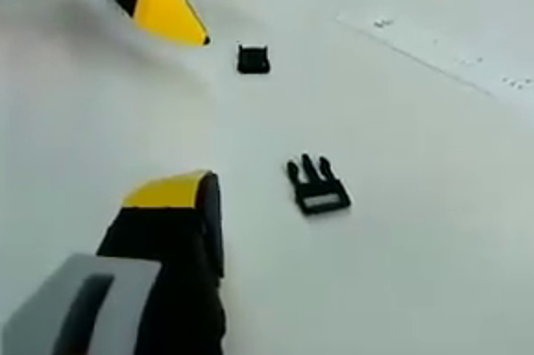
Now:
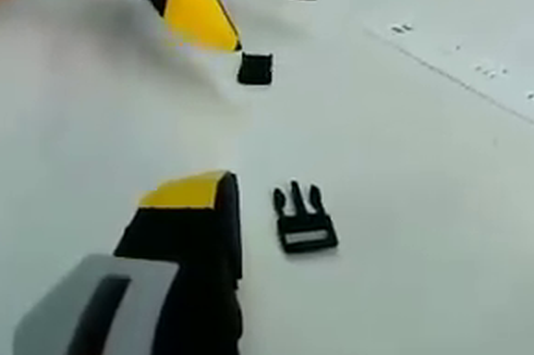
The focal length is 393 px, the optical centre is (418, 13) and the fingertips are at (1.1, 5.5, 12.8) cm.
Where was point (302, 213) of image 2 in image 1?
[314, 180]
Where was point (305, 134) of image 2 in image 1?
[296, 121]
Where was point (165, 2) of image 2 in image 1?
[134, 3]
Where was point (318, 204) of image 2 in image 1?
[328, 171]
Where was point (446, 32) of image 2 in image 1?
[422, 27]
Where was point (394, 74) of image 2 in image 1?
[378, 65]
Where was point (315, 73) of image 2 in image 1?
[304, 63]
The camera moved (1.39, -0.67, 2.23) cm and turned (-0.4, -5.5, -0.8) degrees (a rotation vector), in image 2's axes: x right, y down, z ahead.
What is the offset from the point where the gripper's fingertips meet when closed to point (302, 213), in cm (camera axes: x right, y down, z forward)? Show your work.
Match in image 1: (314, 180)
Lens distortion: too large to triangulate
Estimated depth ≈ 12.7 cm
Right of the camera ≈ -4.3 cm
Down from the camera ≈ 7.4 cm
Offset = (right, down, depth) - fingertips = (-4.3, 7.4, 12.7) - (1.1, 5.5, 12.8) = (-5.4, 1.9, -0.1) cm
Between the fingers? no
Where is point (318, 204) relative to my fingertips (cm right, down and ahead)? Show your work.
Match in image 1: (328, 171)
Lens distortion: large, but it has little effect on this depth
Corrected for the turn = (328, 171) rotated by (0.4, 5.5, 0.8) degrees = (365, 164)
Shift in x = 365 - 318 = 47 px
Pixels from centre = 365 - 418 = -53 px
Depth = (focal length * move right - pixels from centre * move ahead) / shift = (393 * 1.39 - (-53) * 2.23) / 47 = (546.27 - (-118.19)) / 47 = 664.46 / 47 = 14.1 cm
Right of the camera ≈ -4.0 cm
Down from the camera ≈ 7.7 cm
Offset = (right, down, depth) - fingertips = (-4.0, 7.7, 14.1) - (1.1, 5.5, 12.8) = (-5.1, 2.2, 1.3) cm
Between the fingers? no
